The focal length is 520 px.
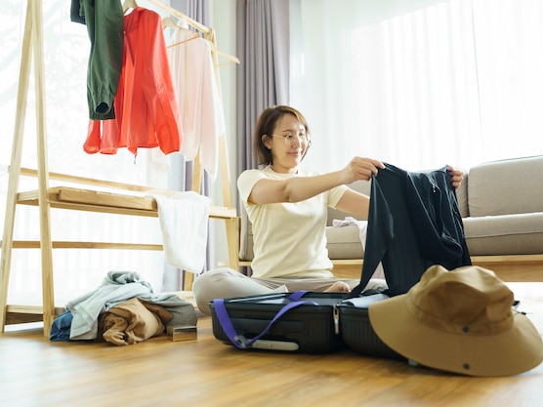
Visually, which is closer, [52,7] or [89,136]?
[89,136]

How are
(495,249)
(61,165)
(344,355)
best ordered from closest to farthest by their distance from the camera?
(344,355), (495,249), (61,165)

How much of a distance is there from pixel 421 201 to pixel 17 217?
6.97ft

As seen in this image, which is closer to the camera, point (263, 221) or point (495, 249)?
point (263, 221)

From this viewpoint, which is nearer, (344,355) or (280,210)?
(344,355)

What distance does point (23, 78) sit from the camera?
6.58ft

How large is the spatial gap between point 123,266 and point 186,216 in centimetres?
114

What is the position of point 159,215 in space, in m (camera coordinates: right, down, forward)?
(-0.46, 0.05, 2.16)

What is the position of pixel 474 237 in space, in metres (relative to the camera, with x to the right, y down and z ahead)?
(0.91, 0.15, 2.34)

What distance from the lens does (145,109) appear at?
7.57ft

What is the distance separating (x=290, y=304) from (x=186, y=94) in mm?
1700

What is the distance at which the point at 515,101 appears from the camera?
3171 millimetres

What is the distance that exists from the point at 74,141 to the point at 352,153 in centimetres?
188

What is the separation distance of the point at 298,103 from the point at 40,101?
2489 mm

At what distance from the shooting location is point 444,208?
1.55 meters

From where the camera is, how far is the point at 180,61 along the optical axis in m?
2.68

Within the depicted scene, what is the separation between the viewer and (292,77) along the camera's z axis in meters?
4.15

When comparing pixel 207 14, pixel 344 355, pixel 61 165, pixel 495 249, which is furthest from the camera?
pixel 207 14

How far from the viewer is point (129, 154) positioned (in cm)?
328

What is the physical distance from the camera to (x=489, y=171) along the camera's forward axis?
2946mm

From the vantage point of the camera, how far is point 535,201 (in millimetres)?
2728

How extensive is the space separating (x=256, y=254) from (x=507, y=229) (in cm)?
113

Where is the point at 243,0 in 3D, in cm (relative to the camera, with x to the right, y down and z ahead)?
(-23, -168, 433)
